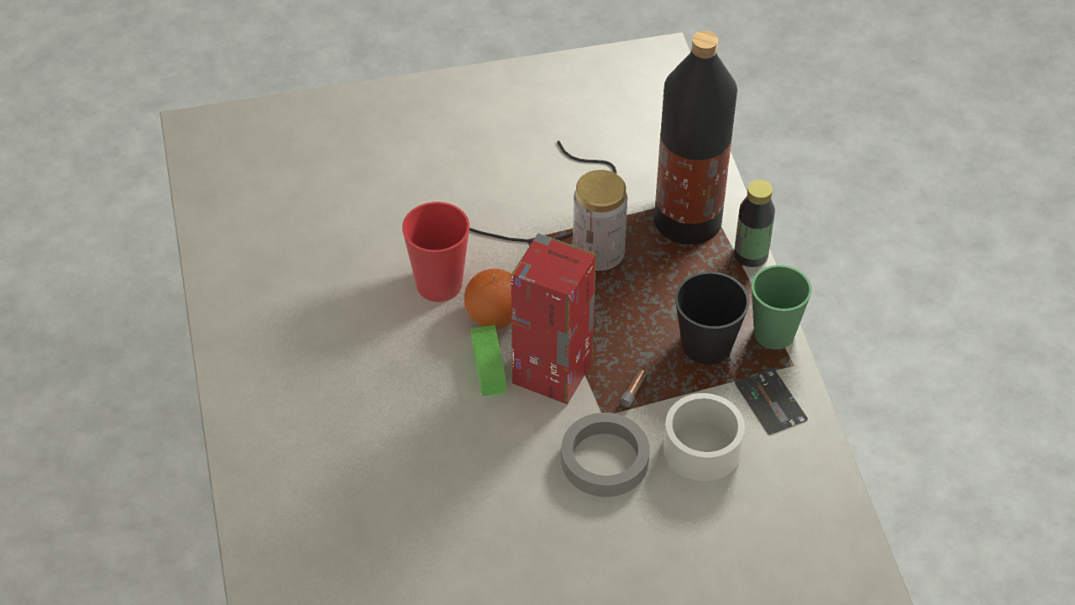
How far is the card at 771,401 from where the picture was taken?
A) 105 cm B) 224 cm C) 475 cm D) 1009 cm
B)
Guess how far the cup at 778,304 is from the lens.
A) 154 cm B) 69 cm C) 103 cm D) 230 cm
D)
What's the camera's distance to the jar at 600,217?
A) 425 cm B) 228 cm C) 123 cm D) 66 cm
B)
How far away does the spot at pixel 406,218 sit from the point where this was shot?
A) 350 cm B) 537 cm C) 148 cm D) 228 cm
D)
